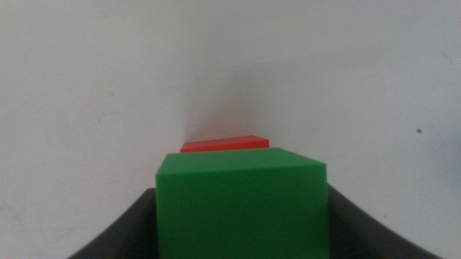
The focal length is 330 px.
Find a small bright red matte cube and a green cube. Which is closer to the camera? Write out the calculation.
Small bright red matte cube: at (247, 142), depth ≈ 20.0 cm
Green cube: at (242, 198), depth ≈ 9.8 cm
Compare the depths: 9.8 < 20.0
Answer: green cube
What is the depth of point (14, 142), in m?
0.204
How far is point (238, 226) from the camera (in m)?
0.097
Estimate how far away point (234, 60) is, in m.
0.223
